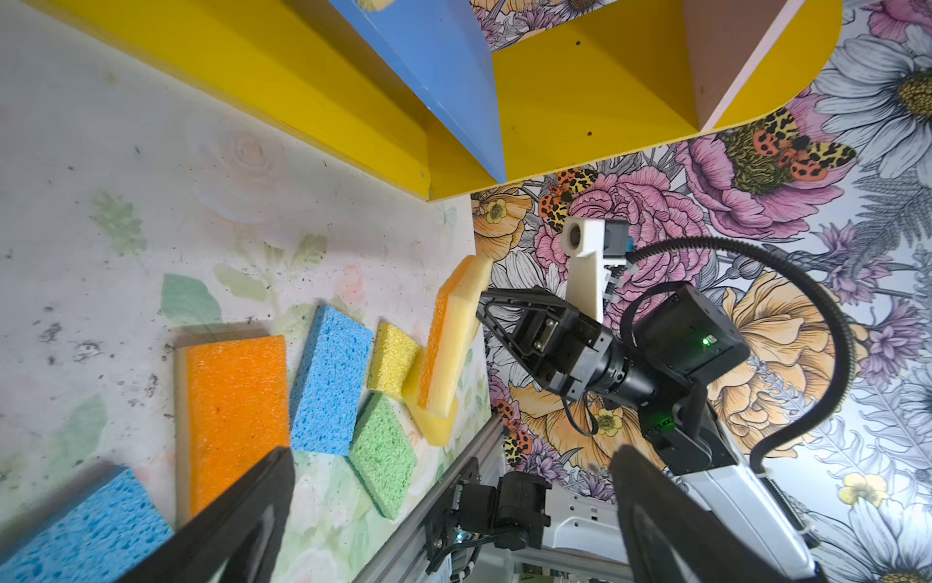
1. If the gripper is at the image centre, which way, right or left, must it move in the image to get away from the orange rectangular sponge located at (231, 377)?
Right.
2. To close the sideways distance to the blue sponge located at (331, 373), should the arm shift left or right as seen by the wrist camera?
Left.
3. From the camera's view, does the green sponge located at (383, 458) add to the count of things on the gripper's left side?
Yes.
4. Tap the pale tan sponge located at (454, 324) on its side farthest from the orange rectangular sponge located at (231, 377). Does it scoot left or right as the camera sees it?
Left.
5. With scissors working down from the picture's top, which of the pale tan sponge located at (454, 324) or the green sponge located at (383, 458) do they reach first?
The pale tan sponge.
